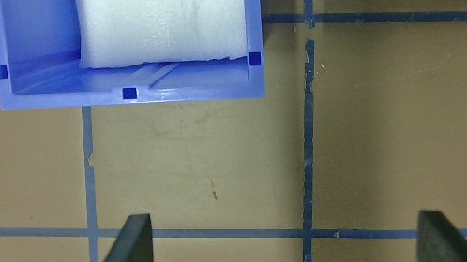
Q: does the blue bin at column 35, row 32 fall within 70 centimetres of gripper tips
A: Yes.
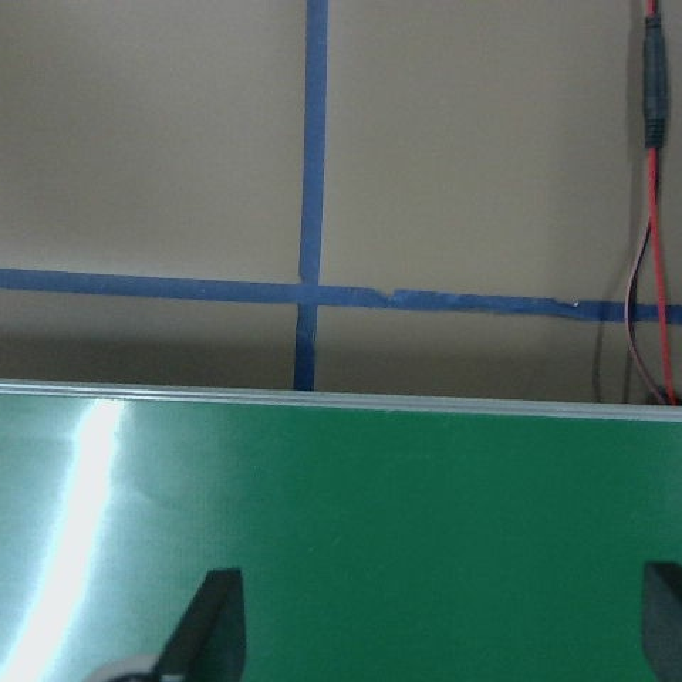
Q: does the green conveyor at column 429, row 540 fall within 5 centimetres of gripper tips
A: No.
